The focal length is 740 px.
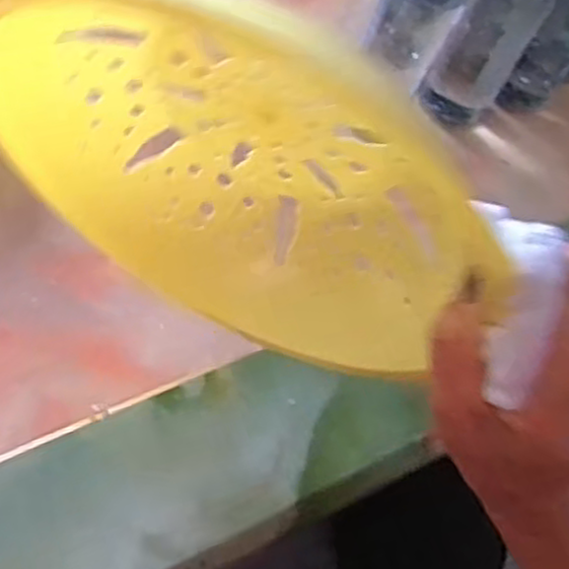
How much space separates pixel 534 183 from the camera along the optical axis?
600 mm

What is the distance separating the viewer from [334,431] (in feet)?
1.585

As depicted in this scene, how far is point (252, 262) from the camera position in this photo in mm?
425

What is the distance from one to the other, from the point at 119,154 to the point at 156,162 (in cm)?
2.1

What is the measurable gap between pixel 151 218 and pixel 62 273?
0.322ft

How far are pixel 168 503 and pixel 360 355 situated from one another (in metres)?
0.147

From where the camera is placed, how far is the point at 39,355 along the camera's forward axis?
0.471 m

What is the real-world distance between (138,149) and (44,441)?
0.598ft

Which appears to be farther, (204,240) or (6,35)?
(204,240)

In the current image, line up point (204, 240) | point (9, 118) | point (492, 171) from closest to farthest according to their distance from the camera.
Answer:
point (9, 118), point (204, 240), point (492, 171)

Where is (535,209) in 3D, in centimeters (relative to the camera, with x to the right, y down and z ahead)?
(18.9, -6.1, 59.8)

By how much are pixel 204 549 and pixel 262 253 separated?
0.167 meters

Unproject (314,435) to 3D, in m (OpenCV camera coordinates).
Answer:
(0.015, 0.086, 0.482)

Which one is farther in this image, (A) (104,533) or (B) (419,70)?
(B) (419,70)

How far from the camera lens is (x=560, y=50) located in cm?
58.9

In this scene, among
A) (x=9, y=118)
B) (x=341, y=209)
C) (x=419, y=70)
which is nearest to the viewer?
(x=9, y=118)

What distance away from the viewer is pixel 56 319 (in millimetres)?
481

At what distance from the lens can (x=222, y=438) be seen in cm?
47.5

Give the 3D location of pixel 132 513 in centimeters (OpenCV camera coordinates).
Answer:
(-8.8, 12.6, 44.8)

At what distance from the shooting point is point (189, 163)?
411 mm

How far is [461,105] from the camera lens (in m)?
0.607

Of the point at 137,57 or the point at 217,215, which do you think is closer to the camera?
the point at 137,57

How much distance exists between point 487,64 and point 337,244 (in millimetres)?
267
